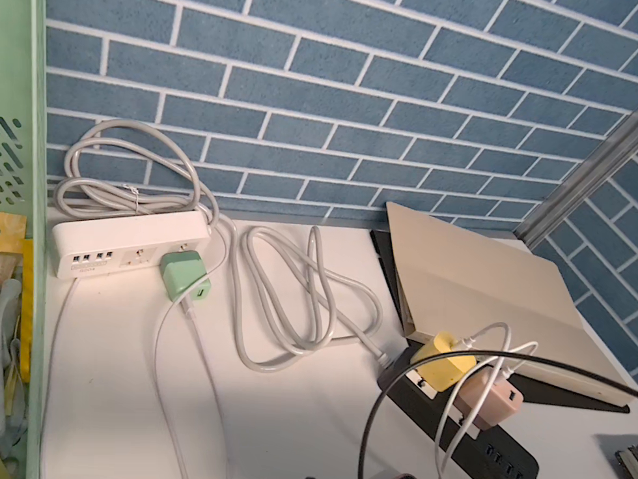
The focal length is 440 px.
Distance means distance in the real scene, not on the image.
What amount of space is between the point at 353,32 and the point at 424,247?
11.75 inches

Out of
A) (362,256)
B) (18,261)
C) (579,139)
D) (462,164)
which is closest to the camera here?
(18,261)

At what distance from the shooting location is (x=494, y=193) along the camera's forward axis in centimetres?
78.2

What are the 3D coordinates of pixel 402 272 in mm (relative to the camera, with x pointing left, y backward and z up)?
(-100, -602, -43)

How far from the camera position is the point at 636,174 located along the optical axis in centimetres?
77.3

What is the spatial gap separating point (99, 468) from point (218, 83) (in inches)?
14.23

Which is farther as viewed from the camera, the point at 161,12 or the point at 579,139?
the point at 579,139

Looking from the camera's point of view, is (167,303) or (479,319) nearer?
(167,303)

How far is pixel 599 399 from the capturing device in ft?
2.03

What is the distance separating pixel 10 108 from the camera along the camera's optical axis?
30.4 centimetres

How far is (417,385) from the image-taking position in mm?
464

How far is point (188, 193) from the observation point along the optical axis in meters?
0.54

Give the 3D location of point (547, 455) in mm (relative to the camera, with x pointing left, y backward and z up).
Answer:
(-240, -527, -222)

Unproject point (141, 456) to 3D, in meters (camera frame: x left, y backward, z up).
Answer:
(0.143, -0.323, -0.164)

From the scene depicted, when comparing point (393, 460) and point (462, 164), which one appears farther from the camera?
point (462, 164)

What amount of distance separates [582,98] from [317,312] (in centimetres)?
47.1

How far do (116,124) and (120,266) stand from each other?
0.473ft

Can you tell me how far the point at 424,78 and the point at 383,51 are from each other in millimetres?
73

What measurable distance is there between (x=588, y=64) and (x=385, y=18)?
1.028 ft

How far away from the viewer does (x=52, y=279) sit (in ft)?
1.25

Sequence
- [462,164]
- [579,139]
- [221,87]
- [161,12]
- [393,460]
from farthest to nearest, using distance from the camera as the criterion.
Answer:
[579,139]
[462,164]
[221,87]
[393,460]
[161,12]

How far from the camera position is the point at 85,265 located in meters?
0.38

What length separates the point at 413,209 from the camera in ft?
2.33
